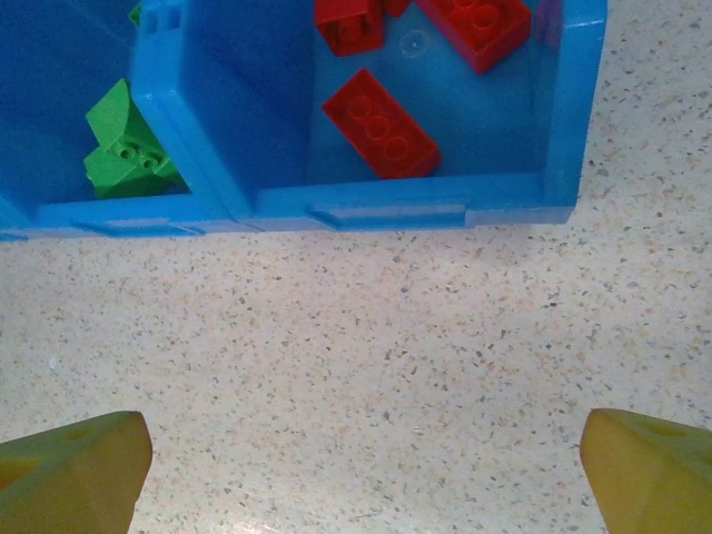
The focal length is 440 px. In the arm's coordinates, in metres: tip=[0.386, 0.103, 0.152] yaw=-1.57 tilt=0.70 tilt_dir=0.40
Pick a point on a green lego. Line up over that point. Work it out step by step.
Green lego: at (147, 171)
Spot straight below the gripper: (448, 382)
Offset right in the picture ≈ -0.177 m
Offset up in the picture ≈ 0.128 m
Picture right, in the arm's axes = (cos(yaw), sin(yaw)) = (cos(-1.57), sin(-1.57)) = (0.001, -1.000)
Picture up, in the arm's axes = (-sin(yaw), cos(yaw)) = (1.000, 0.001)
Move = offset right × picture right + offset up × picture up = -0.177 × (0.001, -1.000) + 0.128 × (1.000, 0.001) = (0.128, 0.177) m
Target = tip + move = (0.386, 0.103) + (0.128, 0.177) = (0.514, 0.280) m
Length of the move = √(0.128² + 0.177²) = 0.218 m
Lined up before the move (within 0.02 m)? 0.218 ≥ 0.02, so no
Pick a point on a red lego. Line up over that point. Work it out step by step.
Red lego: at (396, 149)
Spot straight below the gripper: (448, 382)
Offset right in the picture ≈ -0.017 m
Offset up in the picture ≈ 0.117 m
Picture right, in the arm's axes = (cos(yaw), sin(yaw)) = (cos(-1.57), sin(-1.57)) = (0.001, -1.000)
Picture up, in the arm's axes = (-sin(yaw), cos(yaw)) = (1.000, 0.001)
Move = offset right × picture right + offset up × picture up = -0.017 × (0.001, -1.000) + 0.117 × (1.000, 0.001) = (0.117, 0.017) m
Target = tip + move = (0.386, 0.103) + (0.117, 0.017) = (0.503, 0.120) m
Length of the move = √(0.117² + 0.017²) = 0.118 m
Lined up before the move (within 0.02 m)? 0.118 ≥ 0.02, so no
